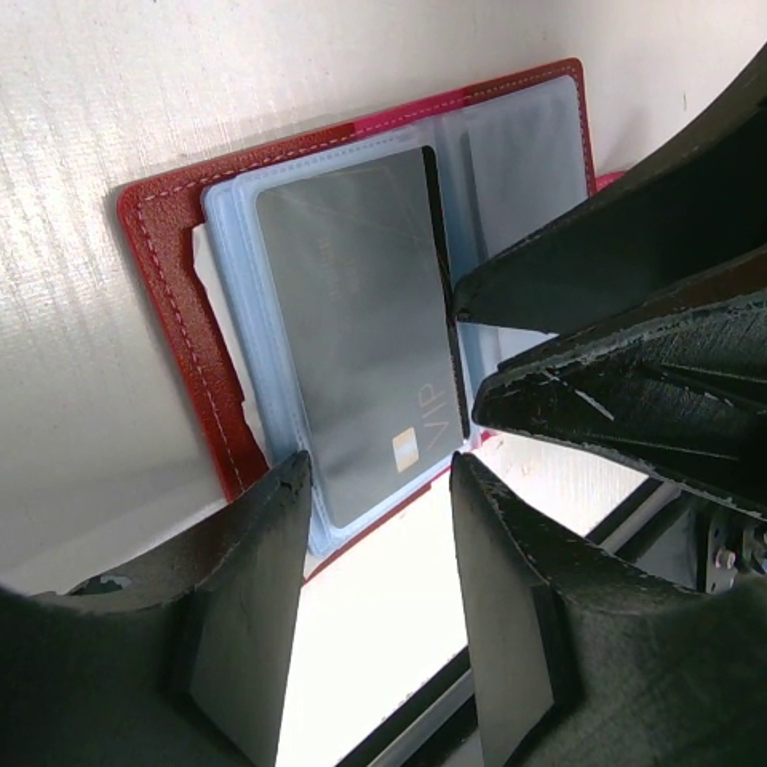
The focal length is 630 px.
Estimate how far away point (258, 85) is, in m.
0.130
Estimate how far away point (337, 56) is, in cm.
14.2
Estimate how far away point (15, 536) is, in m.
0.114
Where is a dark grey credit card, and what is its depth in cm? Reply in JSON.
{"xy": [353, 235], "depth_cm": 14.6}
